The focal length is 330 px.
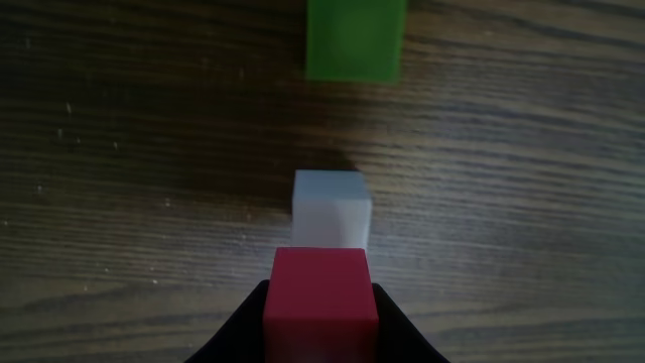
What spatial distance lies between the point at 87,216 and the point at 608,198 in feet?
0.715

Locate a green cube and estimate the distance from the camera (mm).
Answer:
(355, 37), 85 mm

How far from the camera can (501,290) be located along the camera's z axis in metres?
0.153

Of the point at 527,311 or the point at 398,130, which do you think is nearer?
the point at 398,130

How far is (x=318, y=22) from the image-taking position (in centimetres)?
8.5

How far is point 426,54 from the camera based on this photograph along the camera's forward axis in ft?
0.372

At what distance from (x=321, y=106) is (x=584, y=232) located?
0.128 m

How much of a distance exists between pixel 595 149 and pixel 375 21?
10.9cm

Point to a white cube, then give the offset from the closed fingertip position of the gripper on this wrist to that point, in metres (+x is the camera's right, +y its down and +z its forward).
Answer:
(331, 206), offset (0.005, -0.028, 0.009)

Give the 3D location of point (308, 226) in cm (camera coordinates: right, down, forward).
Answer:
(-0.2, 1.4, 10.8)

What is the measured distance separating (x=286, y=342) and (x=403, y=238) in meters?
0.082

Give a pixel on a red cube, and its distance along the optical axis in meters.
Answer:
(321, 295), 0.077 meters

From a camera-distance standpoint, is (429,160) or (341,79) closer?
(341,79)

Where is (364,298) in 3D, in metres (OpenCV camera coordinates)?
(0.012, 0.027, 0.077)

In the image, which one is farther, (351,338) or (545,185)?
(545,185)

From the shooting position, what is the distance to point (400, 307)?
0.156 metres

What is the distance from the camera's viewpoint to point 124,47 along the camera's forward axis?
11.1 cm

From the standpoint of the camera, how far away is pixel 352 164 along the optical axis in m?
0.128

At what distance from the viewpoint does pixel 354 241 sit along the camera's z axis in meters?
0.109

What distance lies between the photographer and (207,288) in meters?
0.150
